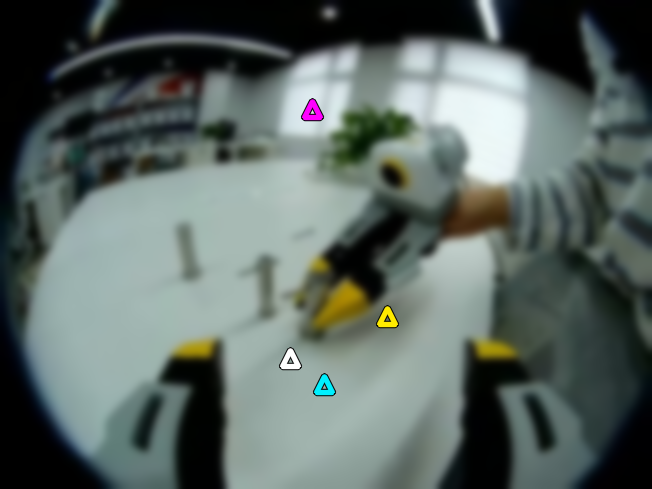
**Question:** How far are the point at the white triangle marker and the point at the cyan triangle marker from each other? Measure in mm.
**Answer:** 36

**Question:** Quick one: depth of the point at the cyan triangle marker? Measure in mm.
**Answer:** 146

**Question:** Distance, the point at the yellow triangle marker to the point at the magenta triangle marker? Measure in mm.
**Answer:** 3872

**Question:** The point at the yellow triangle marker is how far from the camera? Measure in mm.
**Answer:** 229

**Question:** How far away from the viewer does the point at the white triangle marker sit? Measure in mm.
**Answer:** 162

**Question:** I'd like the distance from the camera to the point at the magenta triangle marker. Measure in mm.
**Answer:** 3151

